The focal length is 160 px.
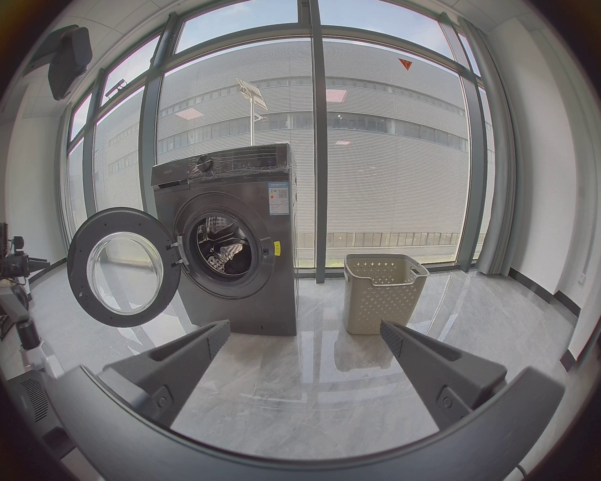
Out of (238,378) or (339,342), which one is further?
(339,342)

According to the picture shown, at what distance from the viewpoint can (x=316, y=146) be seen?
91.5 centimetres

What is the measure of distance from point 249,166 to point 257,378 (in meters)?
0.79

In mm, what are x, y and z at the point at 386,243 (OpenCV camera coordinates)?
(689, 26, 1224)

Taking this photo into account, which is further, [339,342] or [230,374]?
[339,342]

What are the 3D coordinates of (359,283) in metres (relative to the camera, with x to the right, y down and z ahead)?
(0.235, 0.174, 0.623)

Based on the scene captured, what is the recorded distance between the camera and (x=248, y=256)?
0.66 m

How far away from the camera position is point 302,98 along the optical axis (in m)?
0.92

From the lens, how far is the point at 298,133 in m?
1.01

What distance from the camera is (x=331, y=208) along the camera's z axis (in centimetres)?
112.1

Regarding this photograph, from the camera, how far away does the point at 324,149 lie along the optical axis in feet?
3.01

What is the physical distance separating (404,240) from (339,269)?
1.974 feet

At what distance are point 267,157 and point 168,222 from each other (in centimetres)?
48.8

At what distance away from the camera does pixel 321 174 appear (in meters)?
0.97

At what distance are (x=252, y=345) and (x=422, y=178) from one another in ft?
5.15

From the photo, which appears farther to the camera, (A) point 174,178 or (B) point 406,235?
(B) point 406,235

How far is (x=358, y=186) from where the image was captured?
107.0 cm

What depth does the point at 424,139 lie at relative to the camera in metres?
0.93

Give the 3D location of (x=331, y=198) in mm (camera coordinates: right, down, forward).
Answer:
(209, -292, 1096)

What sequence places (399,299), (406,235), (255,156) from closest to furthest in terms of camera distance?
(255,156) → (399,299) → (406,235)

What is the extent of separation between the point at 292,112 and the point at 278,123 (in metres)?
0.13

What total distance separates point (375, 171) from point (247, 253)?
99.1 centimetres

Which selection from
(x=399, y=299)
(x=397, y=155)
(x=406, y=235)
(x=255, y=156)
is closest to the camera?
(x=255, y=156)
